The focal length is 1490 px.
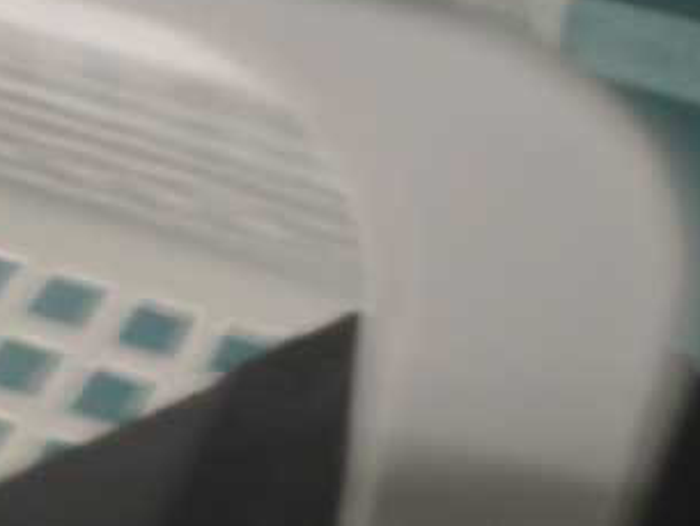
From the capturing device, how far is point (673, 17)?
0.199 m

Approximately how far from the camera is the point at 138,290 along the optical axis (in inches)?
9.60

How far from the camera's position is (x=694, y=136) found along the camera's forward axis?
0.208 metres

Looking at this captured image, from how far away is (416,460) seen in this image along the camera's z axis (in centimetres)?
10.1
